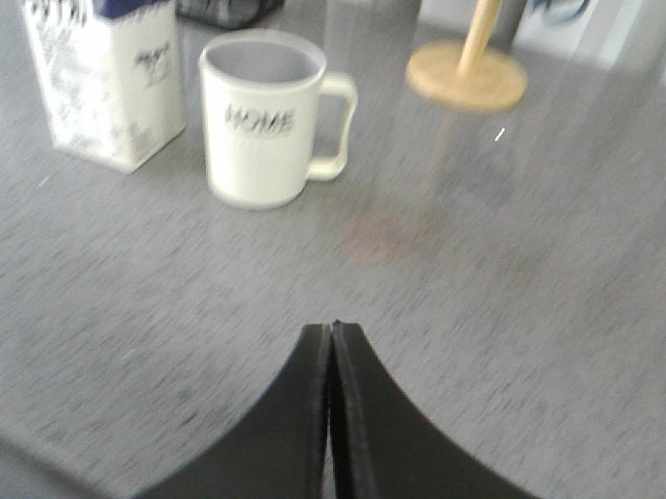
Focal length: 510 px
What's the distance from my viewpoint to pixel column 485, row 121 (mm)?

Looks like 525 mm.

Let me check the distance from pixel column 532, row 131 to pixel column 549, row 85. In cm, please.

Around 11.6 cm.

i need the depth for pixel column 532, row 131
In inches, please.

20.6 in or so.

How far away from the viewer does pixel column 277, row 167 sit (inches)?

Depth: 14.3 in.

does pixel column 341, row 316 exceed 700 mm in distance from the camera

no

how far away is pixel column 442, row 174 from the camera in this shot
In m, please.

0.448 m or so.

